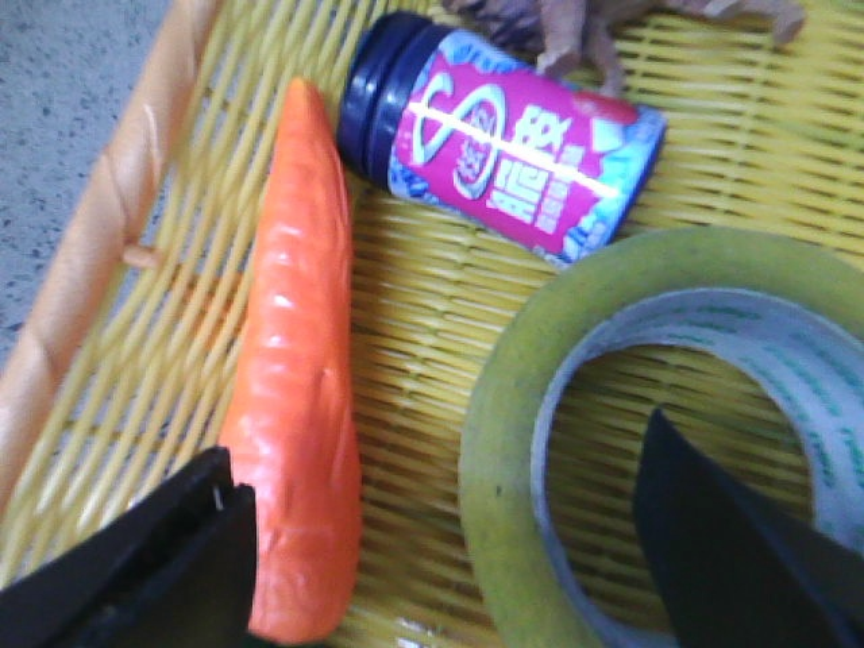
Which side of centre, right or left, is the only one the tape is absent from?
left
Does a rightward nudge carry the yellow basket located at x=115, y=388 away from the centre or toward the centre of the image?
toward the centre
